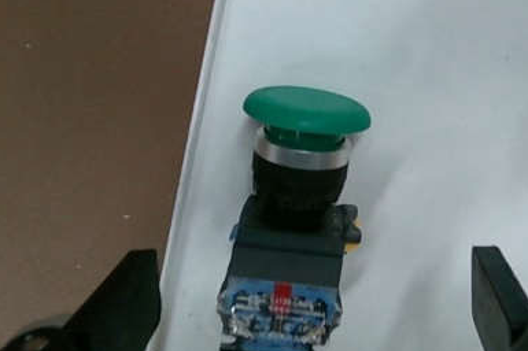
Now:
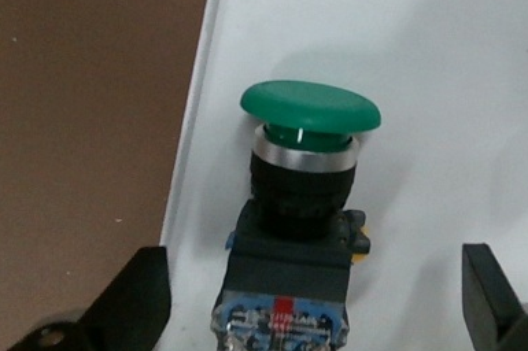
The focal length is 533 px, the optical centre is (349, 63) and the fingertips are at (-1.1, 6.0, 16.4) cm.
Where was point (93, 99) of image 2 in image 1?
[103, 101]
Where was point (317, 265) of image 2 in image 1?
[313, 254]
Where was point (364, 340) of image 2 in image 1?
[357, 321]
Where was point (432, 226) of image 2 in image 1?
[421, 218]
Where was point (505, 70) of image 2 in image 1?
[486, 75]
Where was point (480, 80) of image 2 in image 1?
[463, 84]
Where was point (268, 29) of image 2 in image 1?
[267, 39]
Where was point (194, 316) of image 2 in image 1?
[200, 301]
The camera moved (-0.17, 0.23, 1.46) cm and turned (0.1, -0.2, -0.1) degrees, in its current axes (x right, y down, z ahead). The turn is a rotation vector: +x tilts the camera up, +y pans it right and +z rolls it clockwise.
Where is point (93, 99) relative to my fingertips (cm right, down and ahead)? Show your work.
Match in image 1: (103, 101)
Lens distortion: small, but the parallax is too slight for a reliable depth
Depth by eye ≈ 24.2 cm
Right of the camera = (x - centre x) · depth / focal length = (93 - 349) · 24.2 / 533 = -11.6 cm
Down from the camera = (y - centre y) · depth / focal length = (99 - 63) · 24.2 / 533 = 1.6 cm
From the fingertips = (right, down, depth) - fingertips = (-11.6, 1.6, 24.2) - (-1.1, 6.0, 16.4) = (-10.5, -4.4, 7.8) cm
Would closing now pinch that exact spot? no
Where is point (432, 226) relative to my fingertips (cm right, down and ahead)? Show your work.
Match in image 1: (421, 218)
Lens distortion: small, but the parallax is too slight for a reliable depth
Depth by eye ≈ 17.2 cm
Right of the camera = (x - centre x) · depth / focal length = (432 - 349) · 17.2 / 533 = 2.7 cm
Down from the camera = (y - centre y) · depth / focal length = (226 - 63) · 17.2 / 533 = 5.3 cm
From the fingertips = (right, down, depth) - fingertips = (2.7, 5.3, 17.2) - (-1.1, 6.0, 16.4) = (3.8, -0.7, 0.8) cm
Would closing now pinch that exact spot? maybe
